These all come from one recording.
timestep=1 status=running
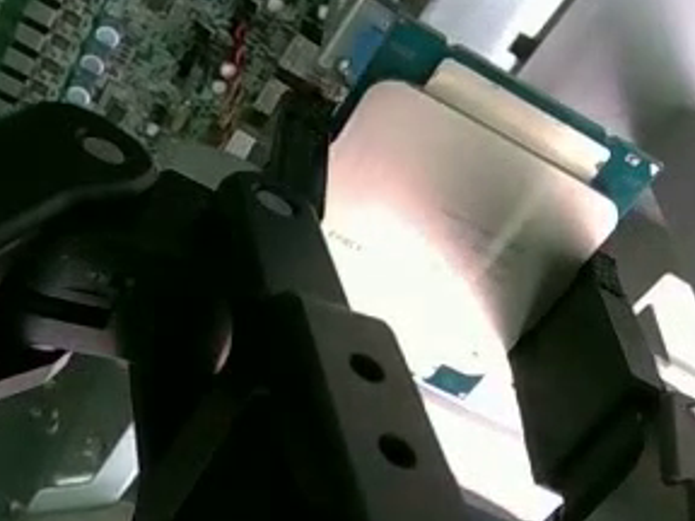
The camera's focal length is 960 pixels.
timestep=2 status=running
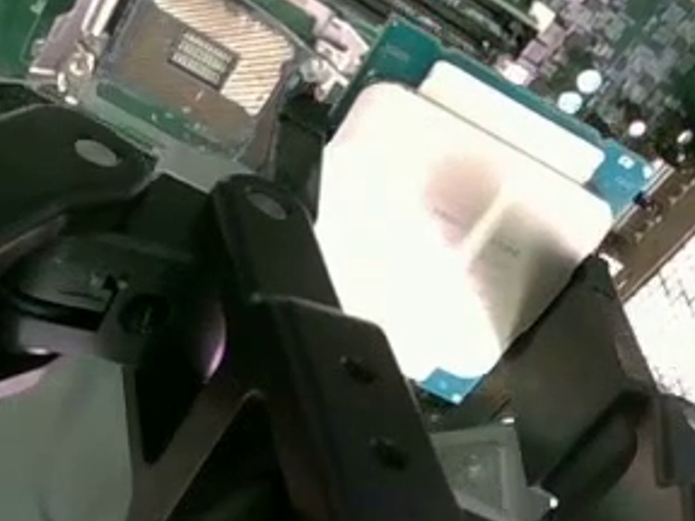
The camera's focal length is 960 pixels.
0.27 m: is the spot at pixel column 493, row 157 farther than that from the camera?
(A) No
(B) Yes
(A)
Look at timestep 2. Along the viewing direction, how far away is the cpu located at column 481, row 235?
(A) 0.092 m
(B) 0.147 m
(B)
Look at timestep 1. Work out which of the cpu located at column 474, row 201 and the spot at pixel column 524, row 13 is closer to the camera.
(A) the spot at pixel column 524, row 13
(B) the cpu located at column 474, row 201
(B)
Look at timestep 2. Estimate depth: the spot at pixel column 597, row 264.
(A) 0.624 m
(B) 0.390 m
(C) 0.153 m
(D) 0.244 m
(C)
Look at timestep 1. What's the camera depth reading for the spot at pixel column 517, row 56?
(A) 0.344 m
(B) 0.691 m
(A)
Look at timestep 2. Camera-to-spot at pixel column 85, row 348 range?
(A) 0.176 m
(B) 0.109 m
(B)
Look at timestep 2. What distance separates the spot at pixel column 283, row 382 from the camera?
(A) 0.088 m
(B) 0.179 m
(A)
